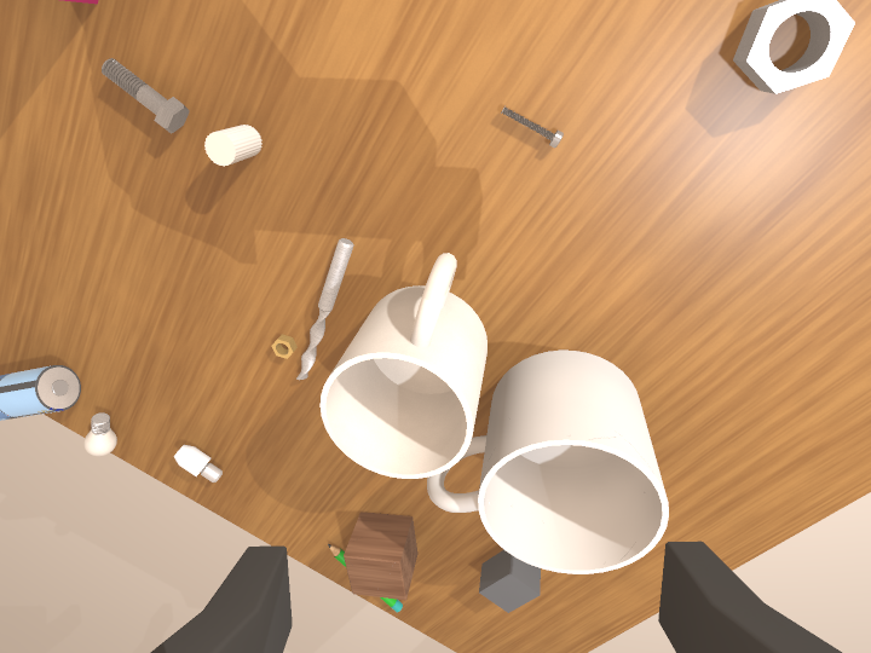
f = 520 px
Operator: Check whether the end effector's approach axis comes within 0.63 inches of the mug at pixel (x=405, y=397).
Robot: nope
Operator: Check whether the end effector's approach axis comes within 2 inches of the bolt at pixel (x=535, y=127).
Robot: nope
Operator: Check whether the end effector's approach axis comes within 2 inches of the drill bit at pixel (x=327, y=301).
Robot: nope
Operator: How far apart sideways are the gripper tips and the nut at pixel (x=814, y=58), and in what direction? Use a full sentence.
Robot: Lining my fingers up with the nut at pixel (x=814, y=58) takes a sideways move of 5.6 inches right.
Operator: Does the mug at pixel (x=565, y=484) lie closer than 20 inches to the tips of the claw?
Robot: yep
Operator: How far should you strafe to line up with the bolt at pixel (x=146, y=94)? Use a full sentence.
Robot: In the left-right direction, the bolt at pixel (x=146, y=94) is displaced from the claw by 6.1 inches left.
